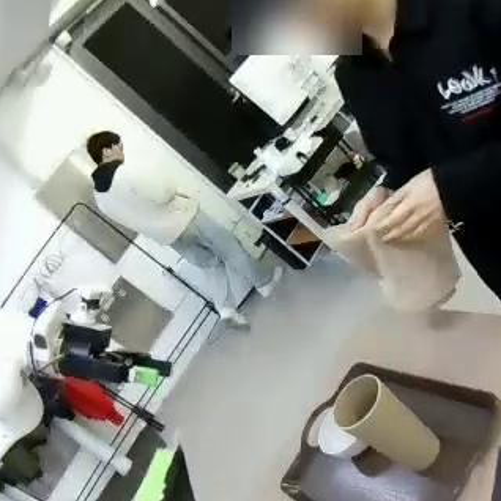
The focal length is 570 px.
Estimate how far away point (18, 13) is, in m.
2.38
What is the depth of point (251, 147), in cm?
431.0
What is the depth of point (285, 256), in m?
3.88
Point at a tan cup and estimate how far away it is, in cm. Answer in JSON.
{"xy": [369, 410], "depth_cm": 80.7}
